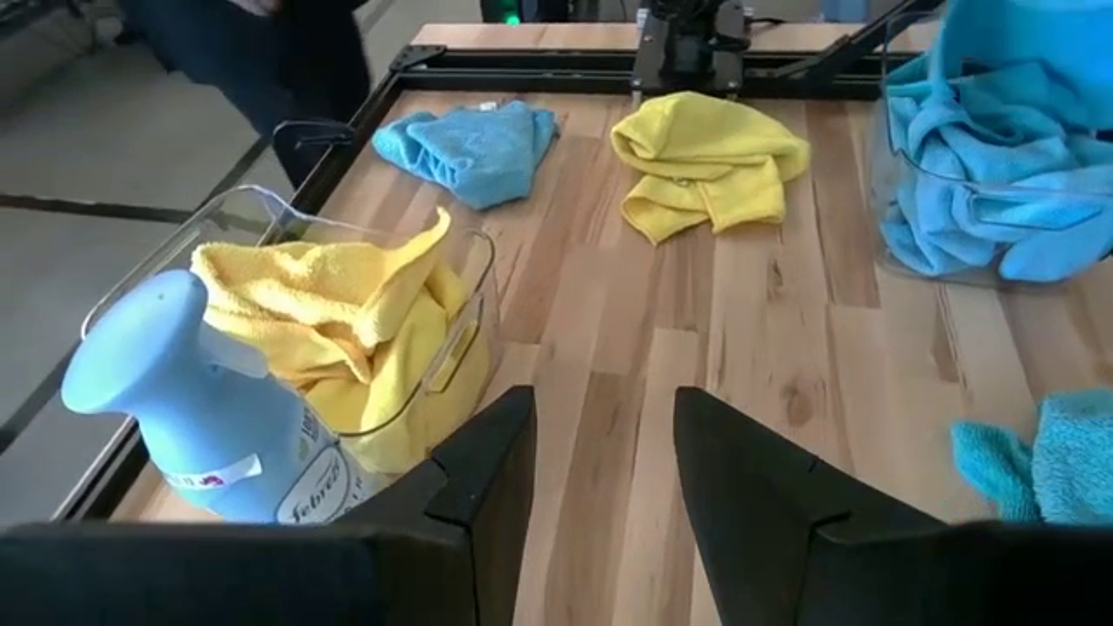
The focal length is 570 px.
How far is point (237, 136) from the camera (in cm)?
245.0
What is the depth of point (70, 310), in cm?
185.3
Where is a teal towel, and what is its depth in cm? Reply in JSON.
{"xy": [473, 150], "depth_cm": 57.6}
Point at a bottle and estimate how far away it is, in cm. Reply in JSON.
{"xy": [249, 454], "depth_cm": 21.7}
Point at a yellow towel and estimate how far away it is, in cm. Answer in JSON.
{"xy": [717, 153], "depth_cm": 55.7}
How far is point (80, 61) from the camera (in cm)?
308.4
